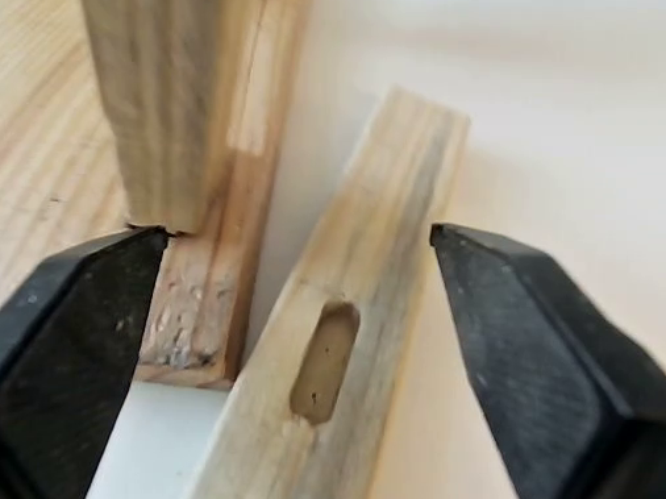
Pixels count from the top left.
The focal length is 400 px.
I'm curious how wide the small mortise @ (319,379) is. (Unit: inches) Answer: 0.4
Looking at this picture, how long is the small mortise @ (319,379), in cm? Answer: 2.9
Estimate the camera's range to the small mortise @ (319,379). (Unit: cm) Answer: 9.6
